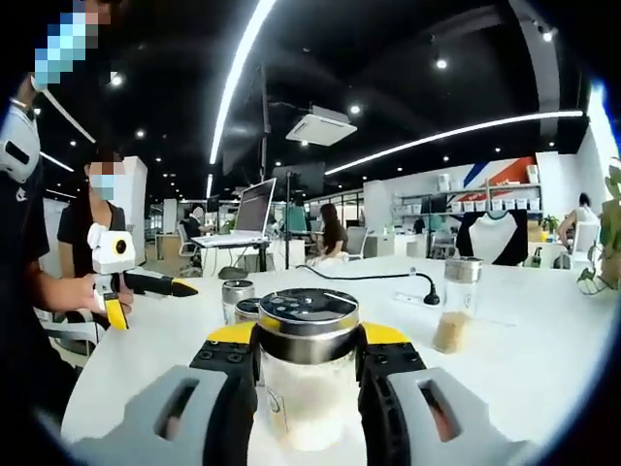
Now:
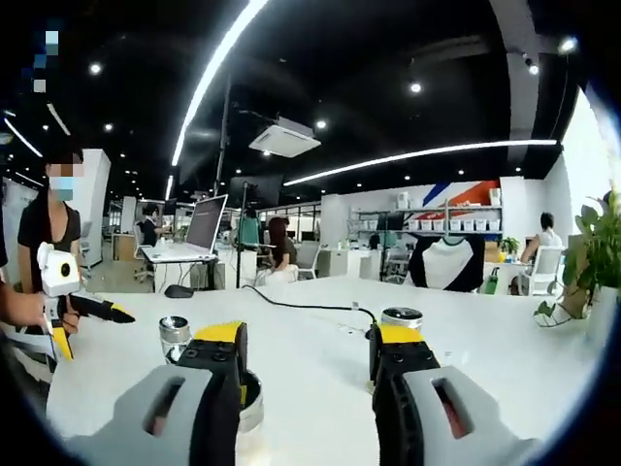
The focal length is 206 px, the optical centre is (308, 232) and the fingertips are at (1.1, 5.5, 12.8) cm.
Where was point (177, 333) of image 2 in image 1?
[240, 292]
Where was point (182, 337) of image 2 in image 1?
[246, 297]
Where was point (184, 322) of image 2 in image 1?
[249, 283]
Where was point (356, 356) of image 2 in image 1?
[415, 323]
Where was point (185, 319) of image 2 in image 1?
[250, 282]
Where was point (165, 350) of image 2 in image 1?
[225, 315]
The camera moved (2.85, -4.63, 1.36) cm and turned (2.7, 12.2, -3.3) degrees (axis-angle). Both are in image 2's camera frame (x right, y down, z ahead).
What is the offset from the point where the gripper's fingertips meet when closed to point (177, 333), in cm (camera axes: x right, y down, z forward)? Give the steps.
Match in image 1: (240, 292)
Lens distortion: too large to triangulate
Depth by eye ≈ 19.3 cm
Right of the camera ≈ -16.2 cm
Down from the camera ≈ 12.5 cm
Offset = (right, down, depth) − fingertips = (-16.2, 12.5, 19.3) − (1.1, 5.5, 12.8) = (-17.3, 7.0, 6.5) cm
Between the fingers? no
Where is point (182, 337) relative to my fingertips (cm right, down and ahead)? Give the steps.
Match in image 1: (246, 297)
Lens distortion: too large to triangulate
Depth by eye ≈ 19.8 cm
Right of the camera ≈ -15.7 cm
Down from the camera ≈ 13.2 cm
Offset = (right, down, depth) − fingertips = (-15.7, 13.2, 19.8) − (1.1, 5.5, 12.8) = (-16.8, 7.7, 7.0) cm
Between the fingers? no
